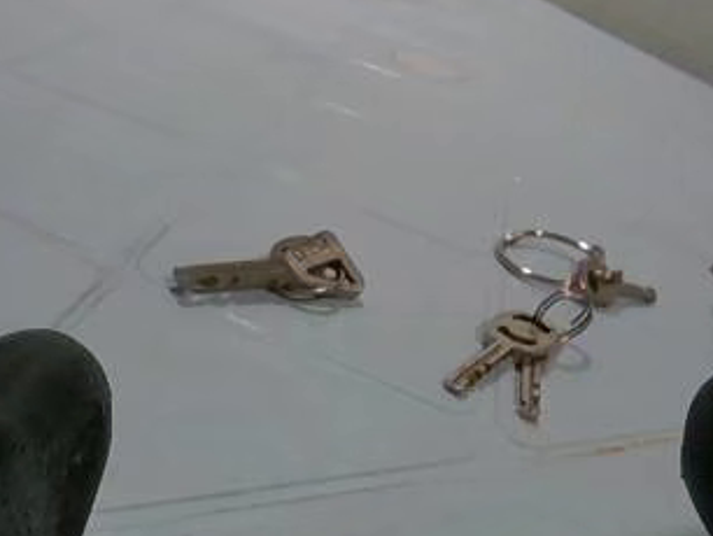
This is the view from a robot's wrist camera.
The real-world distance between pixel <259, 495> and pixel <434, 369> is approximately 8 centimetres.
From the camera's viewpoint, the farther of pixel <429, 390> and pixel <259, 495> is pixel <429, 390>.
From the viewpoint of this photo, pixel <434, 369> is 27 centimetres away.
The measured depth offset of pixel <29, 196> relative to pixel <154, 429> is 9 centimetres.
